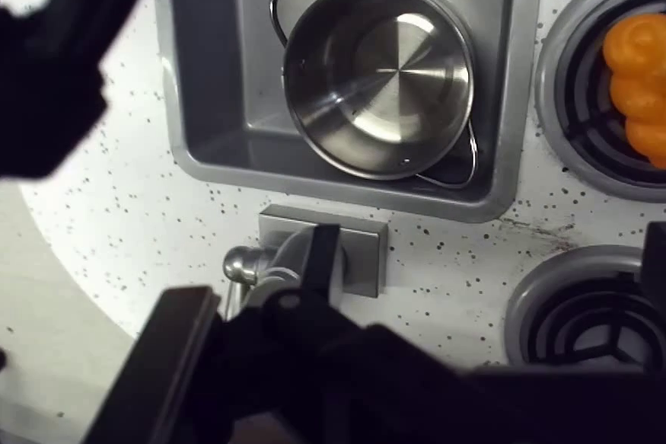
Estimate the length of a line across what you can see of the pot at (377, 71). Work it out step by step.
True size ≈ 13.0 cm
Edges: (284, 88), (473, 82)
Size in the image = √((473 - 284)² + (88 - 82)²) = 189 px
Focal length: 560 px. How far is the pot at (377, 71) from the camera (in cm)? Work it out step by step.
Distance from the camera = focal length × true size / size in the image = 560 × 13.0 / 189 = 38.5 cm
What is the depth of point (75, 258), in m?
0.486
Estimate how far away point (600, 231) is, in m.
0.338
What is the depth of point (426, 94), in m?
0.371
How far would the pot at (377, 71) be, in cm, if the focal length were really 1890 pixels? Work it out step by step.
Distance from the camera = focal length × true size / size in the image = 1890 × 13.0 / 189 = 130.0 cm
